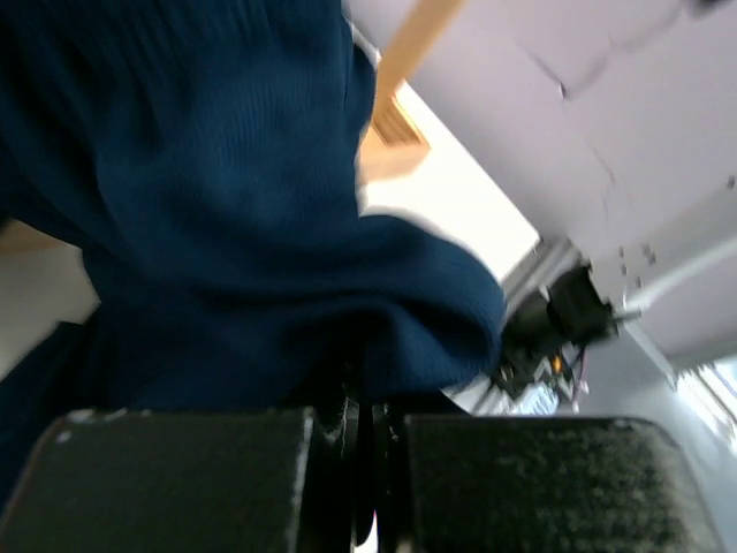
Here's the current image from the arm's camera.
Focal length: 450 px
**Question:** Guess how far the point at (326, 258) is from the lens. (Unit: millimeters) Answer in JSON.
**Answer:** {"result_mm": 119}

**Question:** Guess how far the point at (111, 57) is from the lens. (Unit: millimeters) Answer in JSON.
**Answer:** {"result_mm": 121}

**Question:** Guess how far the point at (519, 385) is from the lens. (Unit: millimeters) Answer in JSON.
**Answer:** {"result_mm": 548}

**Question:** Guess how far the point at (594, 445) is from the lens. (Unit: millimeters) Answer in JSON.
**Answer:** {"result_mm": 33}

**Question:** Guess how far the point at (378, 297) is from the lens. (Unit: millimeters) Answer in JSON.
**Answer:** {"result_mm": 104}

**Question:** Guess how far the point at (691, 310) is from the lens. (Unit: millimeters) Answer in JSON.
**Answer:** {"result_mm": 756}

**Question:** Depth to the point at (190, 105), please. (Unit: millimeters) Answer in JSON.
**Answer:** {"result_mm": 124}

